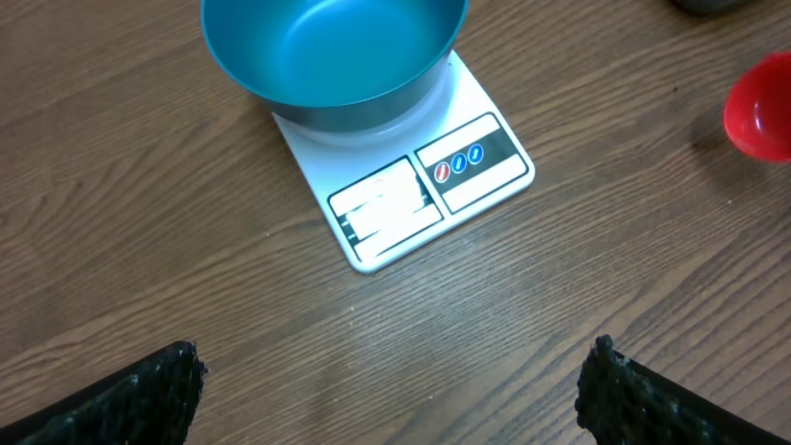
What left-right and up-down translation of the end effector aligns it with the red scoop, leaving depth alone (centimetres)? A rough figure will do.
23 centimetres to the right and 3 centimetres up.

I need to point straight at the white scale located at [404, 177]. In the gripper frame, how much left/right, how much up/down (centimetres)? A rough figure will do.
1 centimetre to the right and 3 centimetres down.

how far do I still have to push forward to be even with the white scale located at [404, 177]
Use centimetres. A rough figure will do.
21 centimetres.

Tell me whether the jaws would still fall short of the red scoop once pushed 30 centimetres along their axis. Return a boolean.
False

